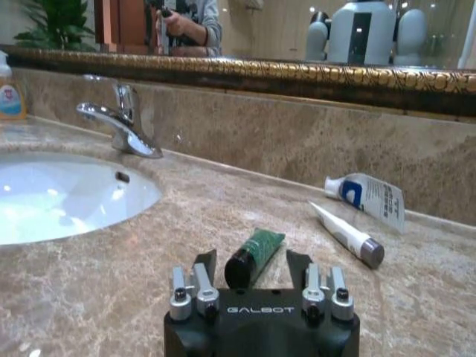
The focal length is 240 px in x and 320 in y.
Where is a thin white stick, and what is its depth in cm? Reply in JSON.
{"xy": [346, 233], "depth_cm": 29.7}
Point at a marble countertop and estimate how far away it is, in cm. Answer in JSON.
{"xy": [111, 274], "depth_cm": 21.7}
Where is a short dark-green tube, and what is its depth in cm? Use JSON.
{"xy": [254, 258], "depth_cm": 22.5}
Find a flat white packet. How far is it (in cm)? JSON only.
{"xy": [369, 198], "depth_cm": 39.1}
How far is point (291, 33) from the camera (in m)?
1.797
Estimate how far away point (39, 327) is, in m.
0.164
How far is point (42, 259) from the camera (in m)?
0.224
